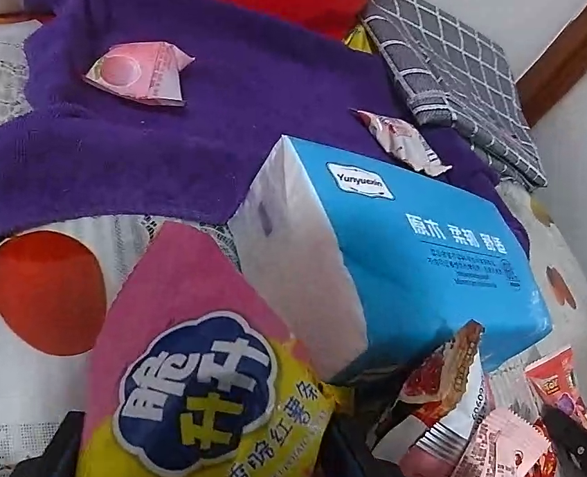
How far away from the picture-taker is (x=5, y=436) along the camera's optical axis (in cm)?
9.2

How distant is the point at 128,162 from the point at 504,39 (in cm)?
67.9

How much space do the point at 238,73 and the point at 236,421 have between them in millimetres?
268

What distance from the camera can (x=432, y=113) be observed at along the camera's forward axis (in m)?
0.36

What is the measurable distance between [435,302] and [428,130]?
0.908ft

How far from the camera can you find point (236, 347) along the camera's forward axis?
0.278 feet

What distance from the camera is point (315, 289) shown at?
0.448ft

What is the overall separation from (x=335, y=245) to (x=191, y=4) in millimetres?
261

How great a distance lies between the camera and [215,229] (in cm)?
18.7

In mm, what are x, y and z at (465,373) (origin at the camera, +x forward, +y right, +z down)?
(112, 51, 36)

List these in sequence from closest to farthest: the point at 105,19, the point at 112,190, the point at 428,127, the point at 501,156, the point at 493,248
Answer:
the point at 112,190, the point at 493,248, the point at 105,19, the point at 428,127, the point at 501,156

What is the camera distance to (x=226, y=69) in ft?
0.95

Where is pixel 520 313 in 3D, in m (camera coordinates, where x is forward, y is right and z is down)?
(0.176, 0.107, 0.029)

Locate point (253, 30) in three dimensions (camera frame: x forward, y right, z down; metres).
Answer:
(0.325, -0.025, -0.174)

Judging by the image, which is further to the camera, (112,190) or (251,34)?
(251,34)

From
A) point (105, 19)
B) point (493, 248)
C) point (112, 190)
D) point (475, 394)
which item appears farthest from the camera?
point (105, 19)

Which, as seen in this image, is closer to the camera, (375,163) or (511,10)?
(375,163)

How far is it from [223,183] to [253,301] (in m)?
0.09

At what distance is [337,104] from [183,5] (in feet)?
0.47

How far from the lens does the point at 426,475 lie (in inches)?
4.17

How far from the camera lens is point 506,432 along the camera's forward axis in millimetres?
115

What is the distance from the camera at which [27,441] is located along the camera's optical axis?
3.76 inches

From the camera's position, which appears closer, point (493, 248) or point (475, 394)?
point (475, 394)
